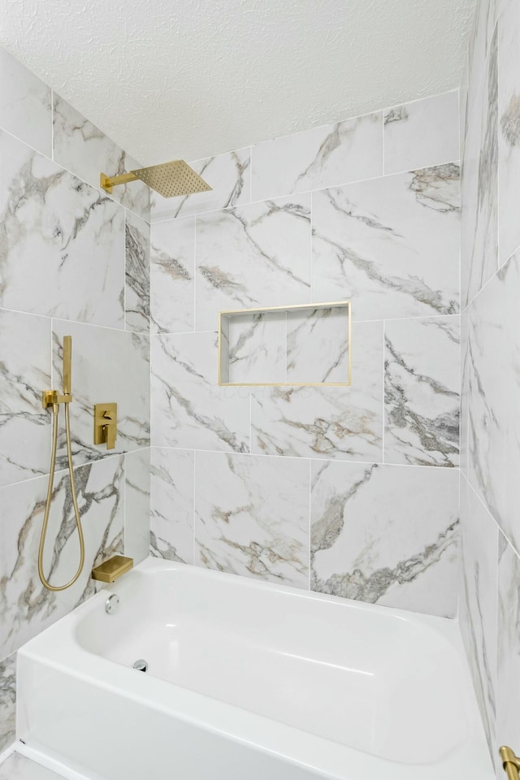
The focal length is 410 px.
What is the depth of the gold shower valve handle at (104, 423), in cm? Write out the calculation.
Edge pixels: (106, 403), (106, 449)
Actual size ~ 19.4 cm
Size in the image = 449 - 403 = 46 px
Distance from the camera = focal length * actual size / size in the image = 410 * 19.4 / 46 = 172.9 cm
